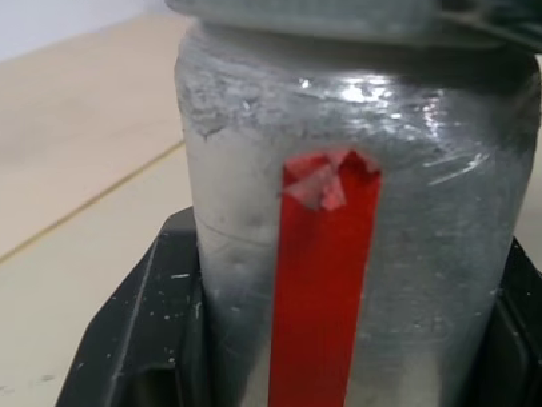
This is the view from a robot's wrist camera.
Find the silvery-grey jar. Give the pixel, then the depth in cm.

(x=431, y=210), 5.5 cm

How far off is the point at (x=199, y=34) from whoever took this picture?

Roughly 6.0 cm.

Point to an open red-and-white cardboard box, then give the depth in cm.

There isn't an open red-and-white cardboard box in this view.

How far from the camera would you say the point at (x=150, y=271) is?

The depth is 7.1 cm.

